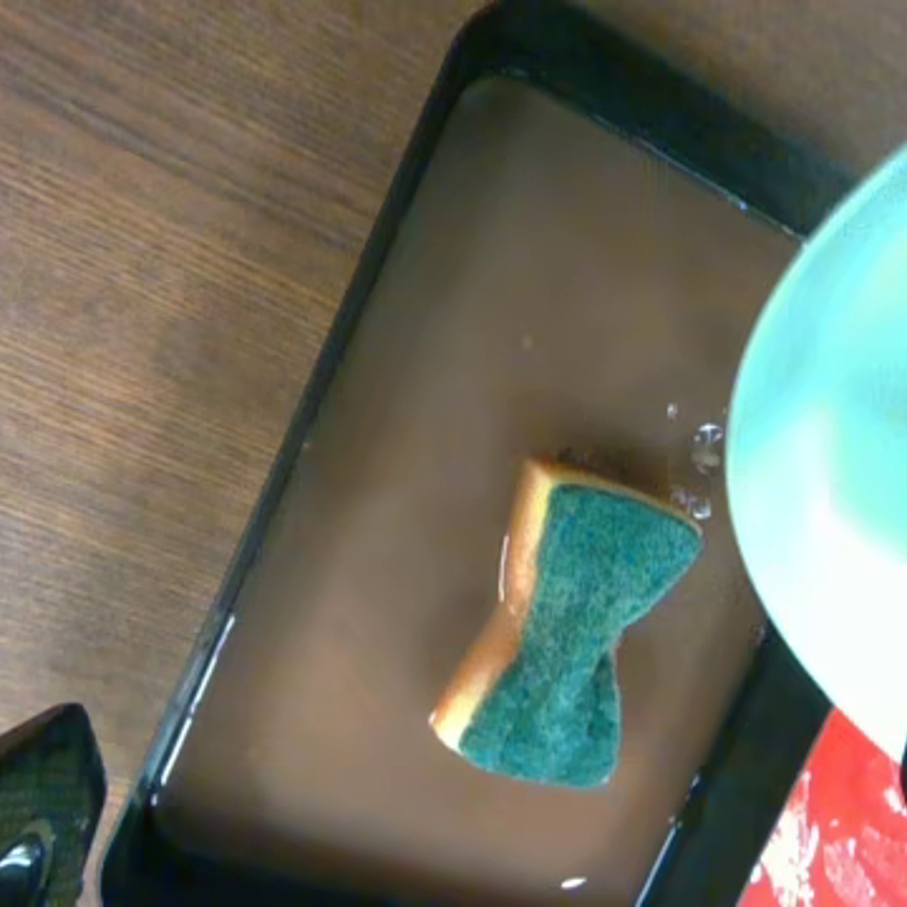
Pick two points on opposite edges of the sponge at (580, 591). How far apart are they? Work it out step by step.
Actual size ≈ 9.0 cm
Endpoints: (513, 776), (619, 488)
Size in the image = √((619 − 513)² + (776 − 488)²) = 307 px
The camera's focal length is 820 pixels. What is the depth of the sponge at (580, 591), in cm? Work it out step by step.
Depth = focal length × actual size ÷ size in the image = 820 × 9.0 ÷ 307 = 24.0 cm
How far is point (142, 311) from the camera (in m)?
0.228
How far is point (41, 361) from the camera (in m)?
0.223
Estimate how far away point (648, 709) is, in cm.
28.5
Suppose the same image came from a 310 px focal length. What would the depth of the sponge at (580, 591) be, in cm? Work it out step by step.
Depth = focal length × actual size ÷ size in the image = 310 × 9.0 ÷ 307 = 9.1 cm
